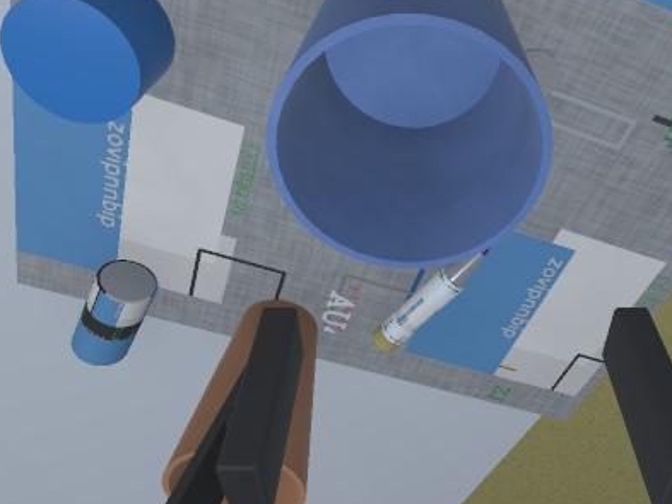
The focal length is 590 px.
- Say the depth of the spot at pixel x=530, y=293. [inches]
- Its depth is about 13.8 inches.
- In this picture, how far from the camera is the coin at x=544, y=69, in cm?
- Its depth is about 26.4 centimetres.
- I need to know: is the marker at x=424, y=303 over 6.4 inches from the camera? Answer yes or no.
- Yes
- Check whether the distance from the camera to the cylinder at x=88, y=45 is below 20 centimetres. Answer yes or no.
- No
